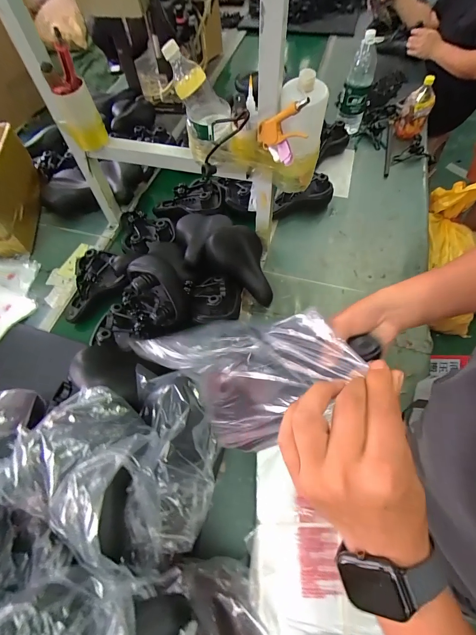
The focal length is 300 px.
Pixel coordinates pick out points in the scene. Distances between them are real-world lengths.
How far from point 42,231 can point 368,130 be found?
129.3cm

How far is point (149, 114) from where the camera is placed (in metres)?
1.314

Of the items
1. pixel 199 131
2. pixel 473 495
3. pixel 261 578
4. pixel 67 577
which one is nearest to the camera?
pixel 473 495

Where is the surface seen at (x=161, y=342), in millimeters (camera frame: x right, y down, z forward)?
(-107, 35, 422)

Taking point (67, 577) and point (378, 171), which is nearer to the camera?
point (67, 577)

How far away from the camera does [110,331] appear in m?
0.747

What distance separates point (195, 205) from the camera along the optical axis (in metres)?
1.037

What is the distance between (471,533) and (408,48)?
5.955 ft

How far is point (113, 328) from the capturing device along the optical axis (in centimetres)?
78.6

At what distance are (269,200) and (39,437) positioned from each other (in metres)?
0.718

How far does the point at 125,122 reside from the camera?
1.156 metres

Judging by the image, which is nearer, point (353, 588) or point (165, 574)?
point (353, 588)

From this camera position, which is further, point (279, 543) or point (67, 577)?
point (279, 543)

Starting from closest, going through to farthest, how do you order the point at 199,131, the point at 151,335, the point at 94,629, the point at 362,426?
the point at 362,426 < the point at 94,629 < the point at 199,131 < the point at 151,335

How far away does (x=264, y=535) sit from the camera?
566 mm

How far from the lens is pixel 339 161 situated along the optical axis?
1.148 m

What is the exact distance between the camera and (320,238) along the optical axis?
3.282 ft

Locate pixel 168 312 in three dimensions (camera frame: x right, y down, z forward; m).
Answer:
(-0.174, -0.012, 0.761)

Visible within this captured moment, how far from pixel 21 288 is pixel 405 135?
1.490 metres

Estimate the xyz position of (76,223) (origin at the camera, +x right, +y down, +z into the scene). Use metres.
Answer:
(-0.570, -0.330, 1.067)

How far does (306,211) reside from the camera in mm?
1029

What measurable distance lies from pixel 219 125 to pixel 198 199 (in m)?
0.393

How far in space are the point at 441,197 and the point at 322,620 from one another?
154.0 cm
